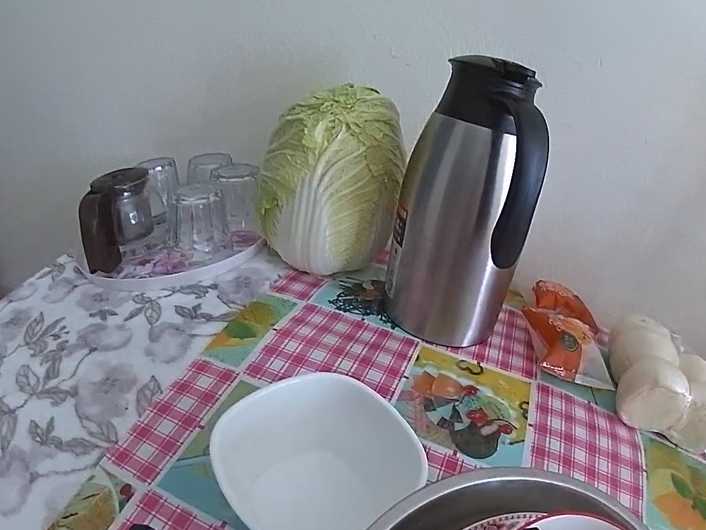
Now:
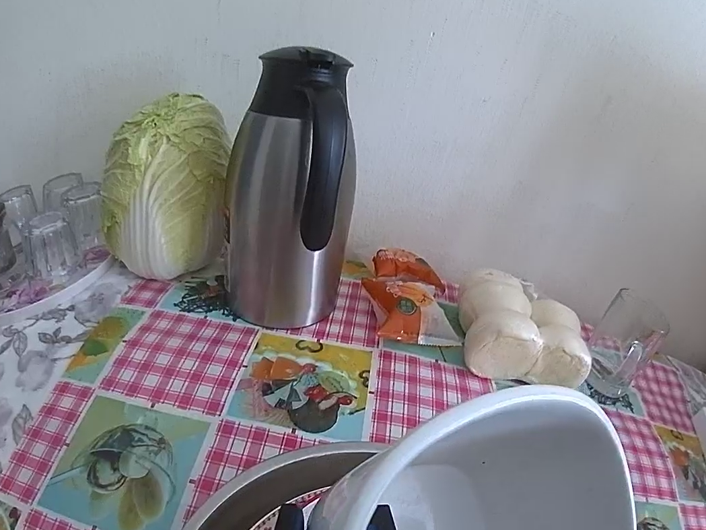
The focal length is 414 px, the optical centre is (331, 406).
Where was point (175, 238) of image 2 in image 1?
[341, 232]
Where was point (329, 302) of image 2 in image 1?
[489, 325]
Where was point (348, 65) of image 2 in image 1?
[538, 84]
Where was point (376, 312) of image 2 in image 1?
[534, 344]
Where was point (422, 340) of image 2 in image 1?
[579, 379]
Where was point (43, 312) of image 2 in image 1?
[181, 286]
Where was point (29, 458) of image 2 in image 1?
[153, 433]
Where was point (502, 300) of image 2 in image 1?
[656, 348]
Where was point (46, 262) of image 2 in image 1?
[191, 236]
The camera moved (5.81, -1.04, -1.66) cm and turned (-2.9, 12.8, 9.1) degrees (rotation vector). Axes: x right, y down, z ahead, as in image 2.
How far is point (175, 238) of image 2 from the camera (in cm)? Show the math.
Match in image 1: (341, 232)
Lens distortion: too large to triangulate
Estimated depth: about 38.3 cm
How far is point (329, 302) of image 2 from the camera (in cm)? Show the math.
Match in image 1: (489, 325)
Lens distortion: too large to triangulate
Estimated depth: about 43.5 cm
